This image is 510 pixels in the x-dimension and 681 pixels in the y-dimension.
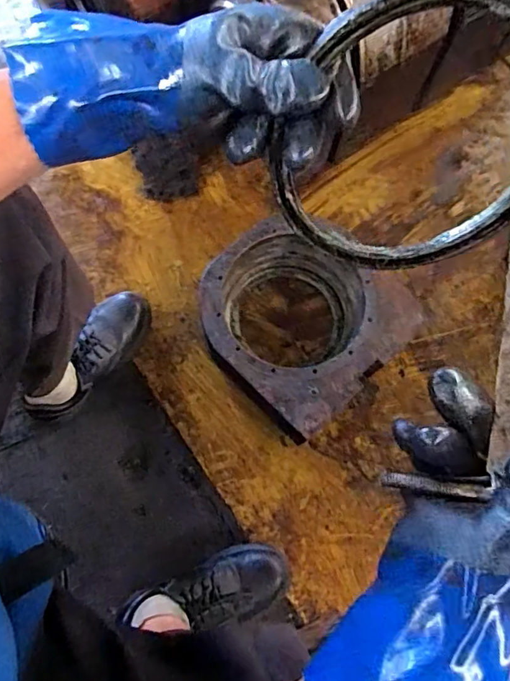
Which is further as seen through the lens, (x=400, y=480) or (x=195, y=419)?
(x=195, y=419)

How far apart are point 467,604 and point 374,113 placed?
959mm

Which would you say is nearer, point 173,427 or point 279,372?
point 279,372

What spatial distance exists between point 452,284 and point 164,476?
61.9 centimetres

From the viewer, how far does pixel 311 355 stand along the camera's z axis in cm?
90.7

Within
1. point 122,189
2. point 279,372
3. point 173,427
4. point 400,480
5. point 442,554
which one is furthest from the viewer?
point 122,189

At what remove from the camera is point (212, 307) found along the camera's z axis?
0.772 m

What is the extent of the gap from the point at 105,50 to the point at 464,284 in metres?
0.782

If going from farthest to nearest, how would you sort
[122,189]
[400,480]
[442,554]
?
1. [122,189]
2. [400,480]
3. [442,554]

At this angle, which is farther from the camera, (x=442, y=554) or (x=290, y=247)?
(x=290, y=247)

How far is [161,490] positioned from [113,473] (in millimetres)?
86

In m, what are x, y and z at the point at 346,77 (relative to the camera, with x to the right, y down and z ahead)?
(0.057, -0.165, 0.327)

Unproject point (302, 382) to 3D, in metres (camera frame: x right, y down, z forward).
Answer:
(0.069, 0.065, 0.763)

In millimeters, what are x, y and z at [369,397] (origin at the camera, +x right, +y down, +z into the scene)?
(194, 100, 877)

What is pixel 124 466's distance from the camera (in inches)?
32.14

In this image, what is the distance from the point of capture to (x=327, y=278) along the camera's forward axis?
2.989ft

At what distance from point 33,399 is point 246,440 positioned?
35.2cm

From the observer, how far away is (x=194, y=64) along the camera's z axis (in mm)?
320

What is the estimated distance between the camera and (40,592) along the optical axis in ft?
1.370

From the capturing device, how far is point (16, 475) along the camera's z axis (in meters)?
0.772

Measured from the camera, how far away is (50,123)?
333mm

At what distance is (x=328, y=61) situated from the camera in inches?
12.68
